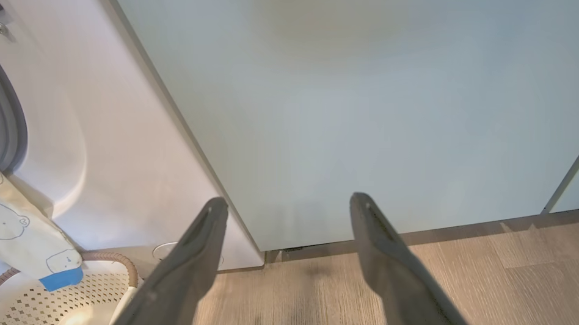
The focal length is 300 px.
viewer distance to the basket at (21, 313) = 49.0 centimeters
viewer distance to point (472, 212) = 41.1 centimeters
viewer distance to point (564, 209) = 41.6 centimeters
viewer distance to point (286, 105) = 27.2 centimeters
